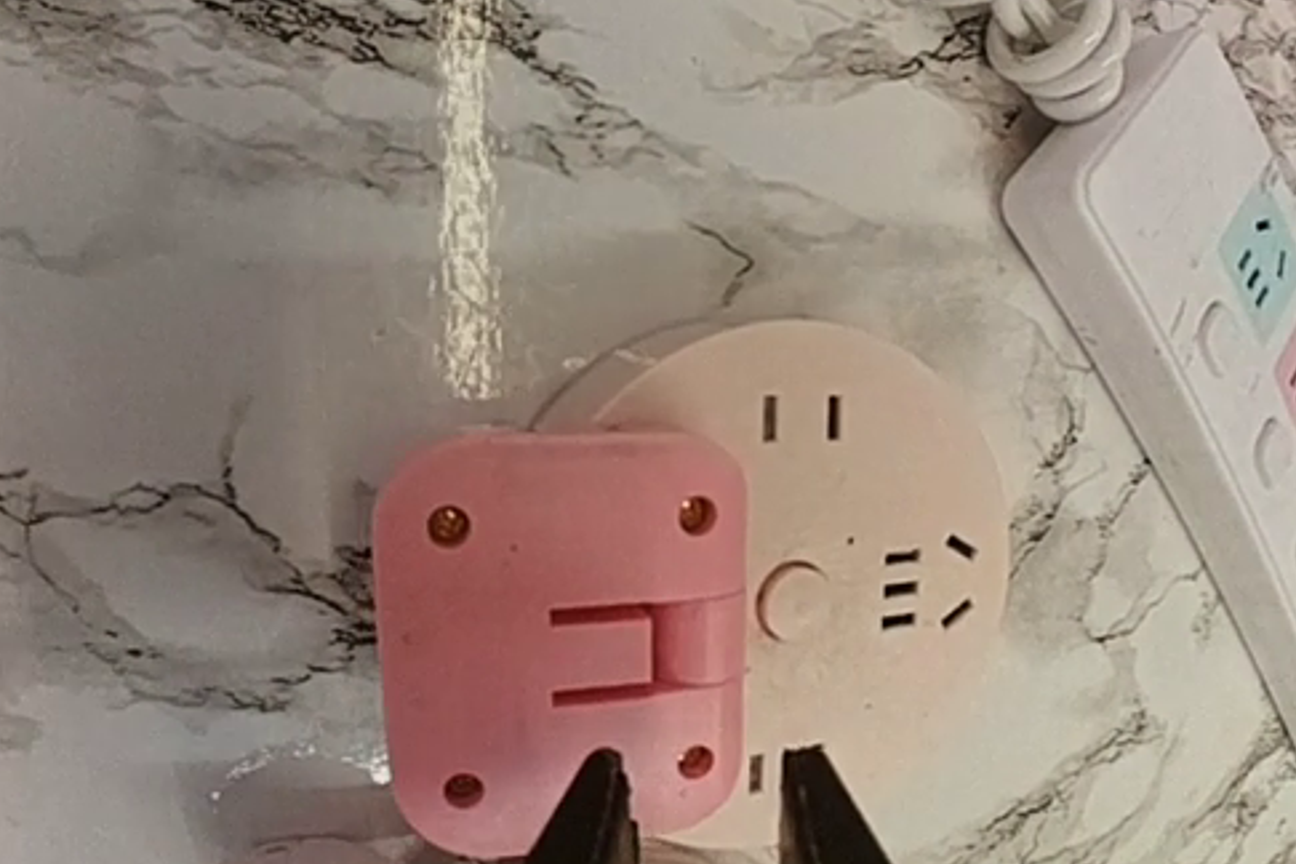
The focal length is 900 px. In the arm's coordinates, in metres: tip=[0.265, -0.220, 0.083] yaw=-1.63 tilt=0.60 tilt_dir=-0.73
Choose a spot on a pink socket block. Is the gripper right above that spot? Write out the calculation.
Pink socket block: pixel (561, 574)
Going straight down, the gripper lands at: (619, 690)
Error right in the picture ~ -0.008 m
Error up in the picture ~ 0.020 m
Picture right, in the arm's axes = (cos(yaw), sin(yaw)) = (cos(-1.63), sin(-1.63)) = (-0.059, -0.998)
Picture up, in the arm's axes = (-sin(yaw), cos(yaw)) = (0.998, -0.059)
Move = error right * picture right + error up * picture up = -0.008 * (-0.059, -0.998) + 0.020 * (0.998, -0.059) = (0.020, 0.007) m
Goal = tip + move = (0.265, -0.220) + (0.020, 0.007) = (0.285, -0.213) m
Distance to move = sqrt(0.020**2 + 0.007**2) = 0.021 m
Lined up (within 0.02 m)? 0.021 >= 0.02, so no
